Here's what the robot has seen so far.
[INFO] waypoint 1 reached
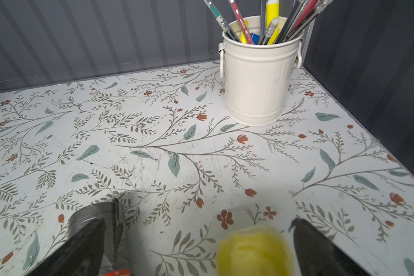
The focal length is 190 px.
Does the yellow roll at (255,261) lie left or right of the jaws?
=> Right.
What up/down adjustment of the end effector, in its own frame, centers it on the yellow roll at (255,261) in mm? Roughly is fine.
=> Down 53 mm.
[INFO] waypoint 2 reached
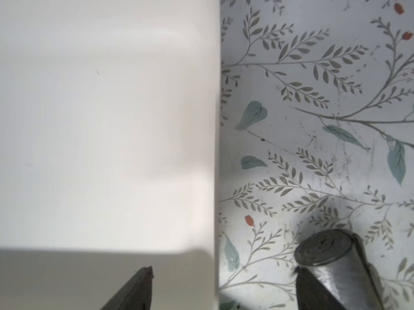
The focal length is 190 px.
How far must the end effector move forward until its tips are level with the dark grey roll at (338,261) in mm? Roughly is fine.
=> Approximately 28 mm.
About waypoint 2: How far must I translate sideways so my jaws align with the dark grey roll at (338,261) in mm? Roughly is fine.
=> Right 75 mm.
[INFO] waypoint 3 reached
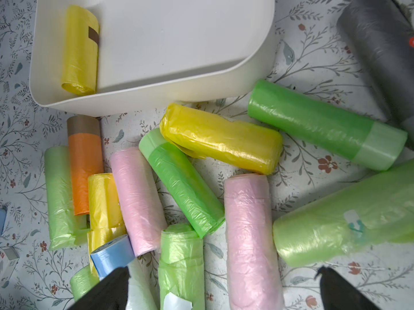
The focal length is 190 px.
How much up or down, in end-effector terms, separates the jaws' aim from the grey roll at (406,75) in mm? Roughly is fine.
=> Up 81 mm.
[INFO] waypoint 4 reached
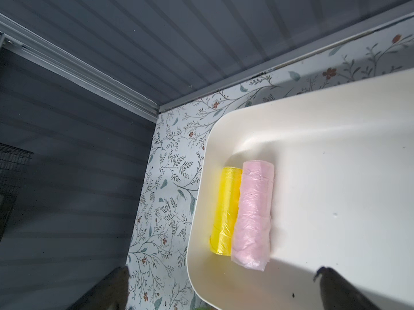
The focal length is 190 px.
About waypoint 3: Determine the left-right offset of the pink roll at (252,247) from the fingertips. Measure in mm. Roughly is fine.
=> Right 26 mm.
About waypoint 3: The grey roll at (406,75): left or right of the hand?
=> Right.
